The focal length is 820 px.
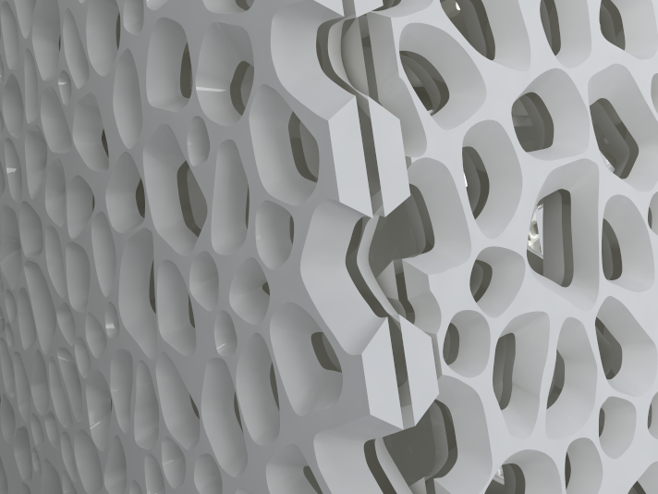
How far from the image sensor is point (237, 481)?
1.36 meters

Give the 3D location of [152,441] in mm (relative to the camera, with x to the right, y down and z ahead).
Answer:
(-354, 391, 1678)

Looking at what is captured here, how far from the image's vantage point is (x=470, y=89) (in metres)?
1.22

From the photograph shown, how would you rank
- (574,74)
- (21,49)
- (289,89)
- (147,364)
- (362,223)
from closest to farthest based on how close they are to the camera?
(289,89) < (362,223) < (574,74) < (147,364) < (21,49)

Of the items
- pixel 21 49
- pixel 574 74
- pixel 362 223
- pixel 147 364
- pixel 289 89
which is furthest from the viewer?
pixel 21 49

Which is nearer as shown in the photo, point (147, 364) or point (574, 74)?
point (574, 74)

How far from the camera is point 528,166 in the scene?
125 centimetres

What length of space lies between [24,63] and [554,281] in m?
1.38

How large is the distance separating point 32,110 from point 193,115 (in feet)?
2.92

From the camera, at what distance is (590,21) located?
4.53ft

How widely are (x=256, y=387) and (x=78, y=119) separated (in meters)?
0.80

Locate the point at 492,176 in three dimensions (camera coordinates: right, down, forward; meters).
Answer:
(0.26, -0.11, 1.27)

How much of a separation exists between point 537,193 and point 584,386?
0.33 m

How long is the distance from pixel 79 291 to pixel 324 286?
1.01 meters

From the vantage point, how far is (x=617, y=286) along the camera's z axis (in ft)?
4.44

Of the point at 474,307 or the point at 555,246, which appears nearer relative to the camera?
the point at 474,307

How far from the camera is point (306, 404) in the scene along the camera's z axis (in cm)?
118

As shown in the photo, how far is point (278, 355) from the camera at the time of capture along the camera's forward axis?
3.99 ft

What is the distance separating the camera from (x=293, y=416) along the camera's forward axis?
3.91ft

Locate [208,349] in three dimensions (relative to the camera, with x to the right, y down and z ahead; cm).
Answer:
(-20, 17, 139)

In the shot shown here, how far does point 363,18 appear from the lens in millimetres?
1188

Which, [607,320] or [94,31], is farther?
[94,31]

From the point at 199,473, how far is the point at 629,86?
41.0 inches
